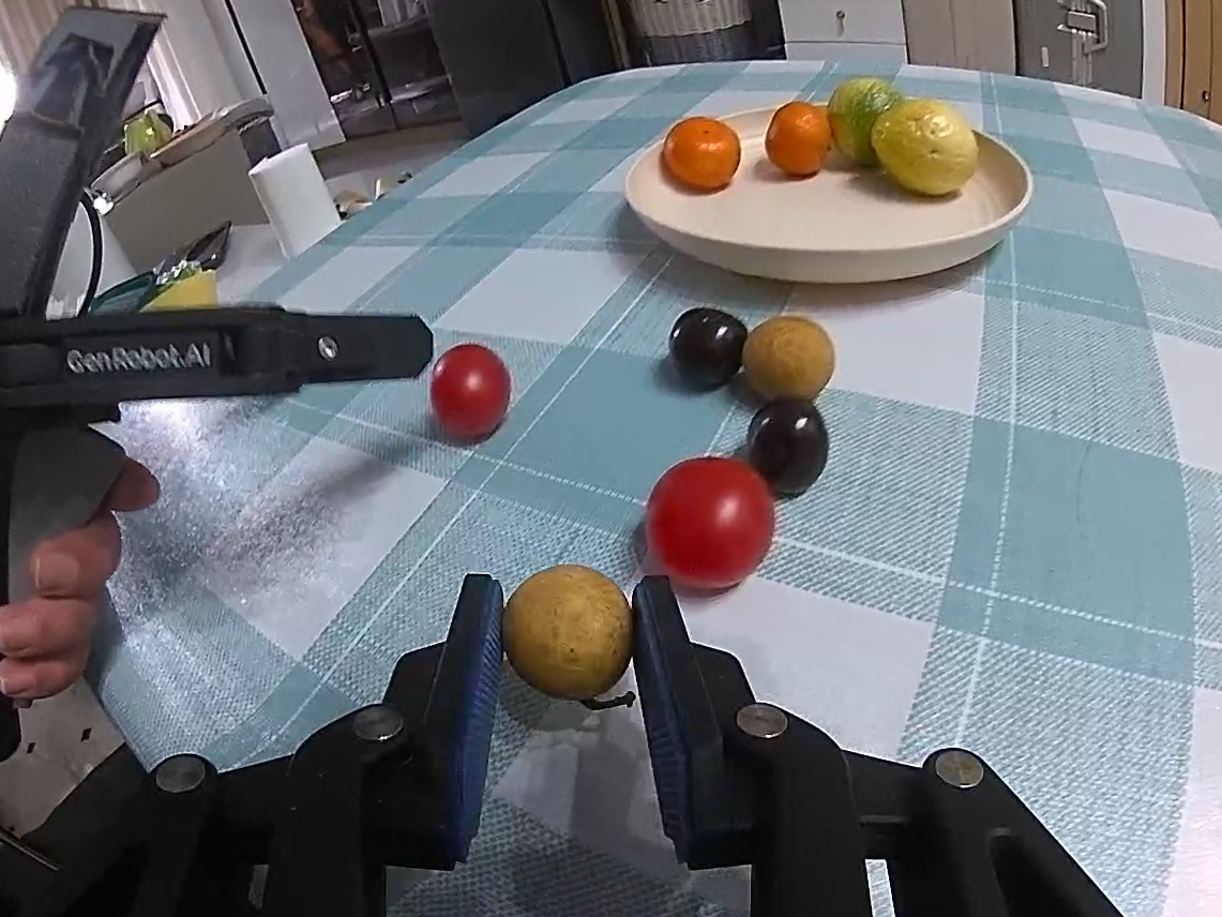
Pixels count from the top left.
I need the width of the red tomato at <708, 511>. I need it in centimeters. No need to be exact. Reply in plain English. The physical width of the red tomato at <708, 511> comes out to 3 cm.
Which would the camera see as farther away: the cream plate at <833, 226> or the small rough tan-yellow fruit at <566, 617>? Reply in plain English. Out of the cream plate at <833, 226> and the small rough tan-yellow fruit at <566, 617>, the one further from the camera is the cream plate.
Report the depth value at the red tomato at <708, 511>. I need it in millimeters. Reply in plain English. The distance from the camera to the red tomato at <708, 511> is 131 mm.
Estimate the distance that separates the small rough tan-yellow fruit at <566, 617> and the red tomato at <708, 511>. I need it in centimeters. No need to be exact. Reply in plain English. Going straight from the small rough tan-yellow fruit at <566, 617> to the red tomato at <708, 511> covers 4 cm.
